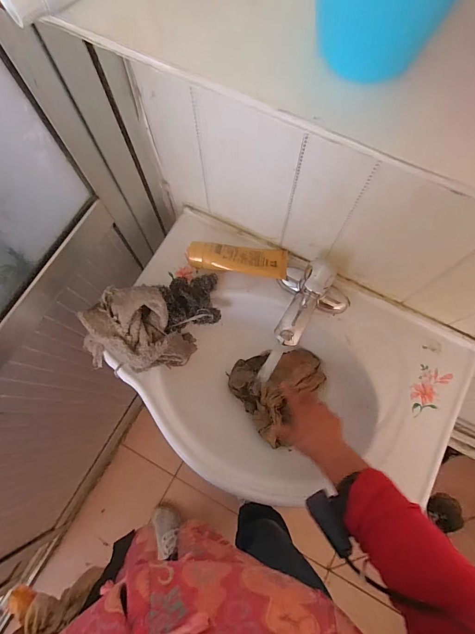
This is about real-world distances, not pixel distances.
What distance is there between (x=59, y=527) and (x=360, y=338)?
3.904 feet

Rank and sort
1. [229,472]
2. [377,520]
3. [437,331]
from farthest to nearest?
[437,331]
[229,472]
[377,520]

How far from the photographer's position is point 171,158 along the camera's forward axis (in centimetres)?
57.6

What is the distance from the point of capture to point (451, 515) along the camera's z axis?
121.5cm

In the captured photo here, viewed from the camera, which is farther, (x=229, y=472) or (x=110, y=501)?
(x=110, y=501)

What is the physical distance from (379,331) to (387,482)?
0.881 feet

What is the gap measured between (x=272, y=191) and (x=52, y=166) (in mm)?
299

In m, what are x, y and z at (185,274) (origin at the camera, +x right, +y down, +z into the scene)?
(-0.099, -0.082, 0.650)

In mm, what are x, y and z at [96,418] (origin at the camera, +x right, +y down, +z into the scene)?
(-426, 306, 1027)

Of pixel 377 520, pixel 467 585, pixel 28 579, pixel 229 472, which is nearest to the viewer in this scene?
pixel 467 585

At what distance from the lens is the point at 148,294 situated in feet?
1.831

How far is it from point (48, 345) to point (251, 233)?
422 millimetres

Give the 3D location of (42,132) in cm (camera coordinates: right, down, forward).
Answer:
(-22.8, -21.5, 39.6)

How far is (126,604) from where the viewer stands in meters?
0.252

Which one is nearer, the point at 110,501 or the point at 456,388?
the point at 456,388

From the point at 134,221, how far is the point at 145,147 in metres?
0.138

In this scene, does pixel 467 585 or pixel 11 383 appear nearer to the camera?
pixel 467 585

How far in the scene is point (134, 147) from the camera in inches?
20.74

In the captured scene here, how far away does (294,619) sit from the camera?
23.3 cm

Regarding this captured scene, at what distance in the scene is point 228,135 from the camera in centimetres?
45.4

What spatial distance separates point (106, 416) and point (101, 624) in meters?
0.894

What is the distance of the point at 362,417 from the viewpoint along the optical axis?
23.97 inches

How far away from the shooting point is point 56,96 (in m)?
0.379
